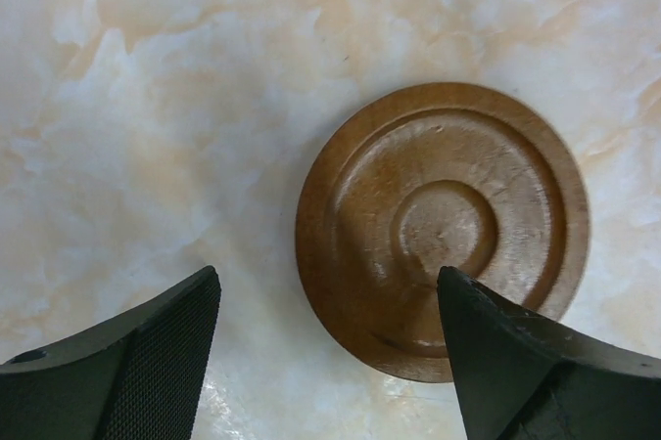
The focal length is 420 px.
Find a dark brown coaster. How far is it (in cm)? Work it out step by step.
Location: (444, 186)
Endpoints: (309, 300), (567, 151)
Size in pixels = √((567 − 309)² + (300 − 151)²) = 298 px
Real size ≈ 10.8 cm
Distance = focal length × real size / size in pixels = 420 × 10.8 / 298 = 15.2 cm
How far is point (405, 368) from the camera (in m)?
0.160
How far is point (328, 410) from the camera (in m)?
0.165
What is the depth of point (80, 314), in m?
0.154
